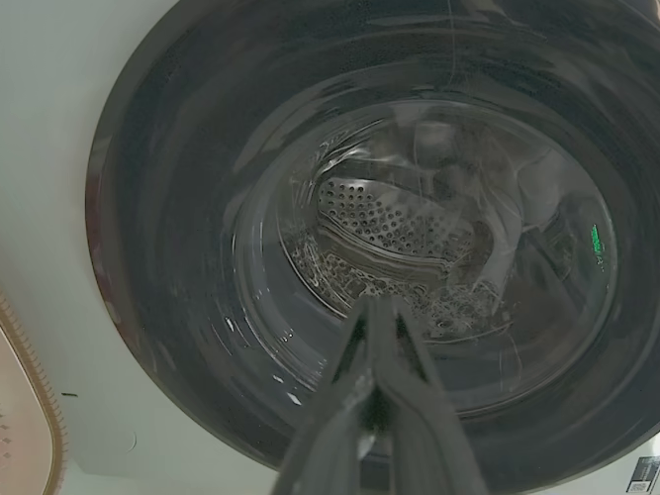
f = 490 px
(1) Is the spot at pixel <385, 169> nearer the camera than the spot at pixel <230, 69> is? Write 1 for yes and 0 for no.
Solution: 0
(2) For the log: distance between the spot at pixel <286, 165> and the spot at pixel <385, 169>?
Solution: approx. 0.08 m
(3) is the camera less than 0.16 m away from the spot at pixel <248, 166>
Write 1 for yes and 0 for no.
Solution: 0
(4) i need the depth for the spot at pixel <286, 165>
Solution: approx. 0.37 m
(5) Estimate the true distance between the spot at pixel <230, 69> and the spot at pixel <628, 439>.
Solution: approx. 0.42 m
